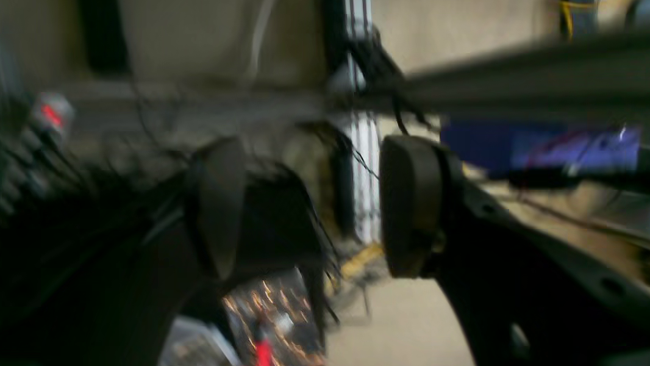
Question: I want to know how far point (288, 251) is from the camera.
Answer: Around 0.417 metres

Question: Work out which of point (555, 95) and point (79, 68) is closer to the camera.
Answer: Point (555, 95)

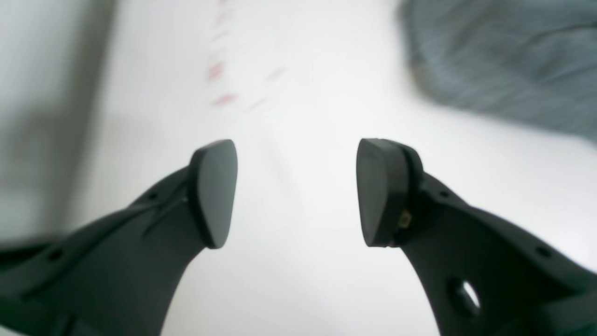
Question: I want to know how far point (239, 250) is from the camera.
Answer: Around 0.283 metres

Question: Work out which of point (196, 105) and point (491, 140) is closer to the camera.
Answer: Point (491, 140)

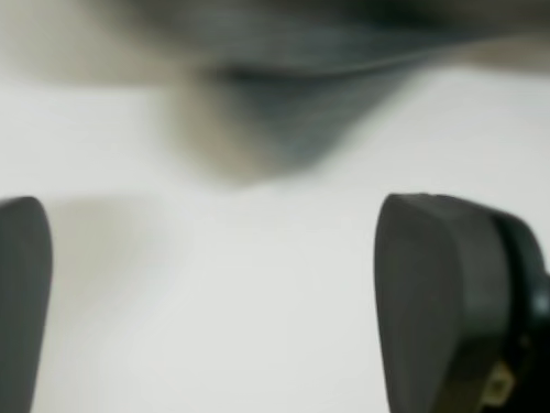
Question: I want to know how far point (546, 74) is from the camera.
Answer: Around 0.161 metres

